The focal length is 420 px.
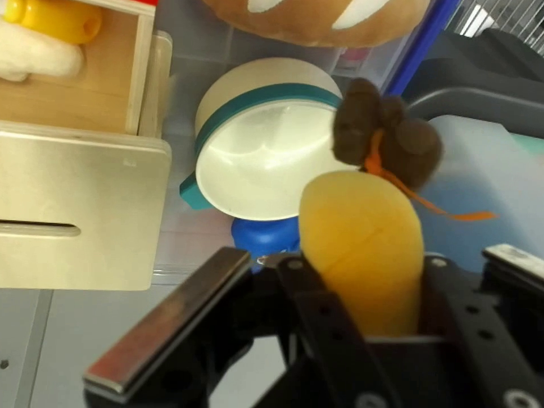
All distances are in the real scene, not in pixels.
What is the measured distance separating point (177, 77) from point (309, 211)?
20.3 cm

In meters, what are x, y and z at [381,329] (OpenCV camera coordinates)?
(0.032, 0.037, 0.122)

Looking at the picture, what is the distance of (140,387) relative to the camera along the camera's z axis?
0.080m

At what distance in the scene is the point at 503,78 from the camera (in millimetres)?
442

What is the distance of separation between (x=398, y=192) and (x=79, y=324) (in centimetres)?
127.2

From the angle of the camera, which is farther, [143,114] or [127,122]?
[143,114]

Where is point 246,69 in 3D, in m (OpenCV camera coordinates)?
(-0.018, -0.093, 0.288)

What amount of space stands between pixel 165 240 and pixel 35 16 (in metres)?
0.294

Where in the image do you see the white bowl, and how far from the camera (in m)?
(256, 165), 0.362 m

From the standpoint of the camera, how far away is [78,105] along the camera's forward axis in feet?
0.888

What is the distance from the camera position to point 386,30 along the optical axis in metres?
0.236

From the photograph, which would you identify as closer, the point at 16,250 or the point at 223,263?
the point at 223,263

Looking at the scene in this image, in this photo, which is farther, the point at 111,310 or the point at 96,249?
the point at 111,310

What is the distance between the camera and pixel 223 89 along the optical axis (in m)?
0.285

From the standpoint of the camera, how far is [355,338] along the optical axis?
0.086 meters

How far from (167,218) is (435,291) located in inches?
14.37

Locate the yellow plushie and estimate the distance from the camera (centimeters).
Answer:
(361, 226), 13.4 centimeters

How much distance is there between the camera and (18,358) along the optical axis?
1121 millimetres

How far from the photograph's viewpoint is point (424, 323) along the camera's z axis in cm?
11.7
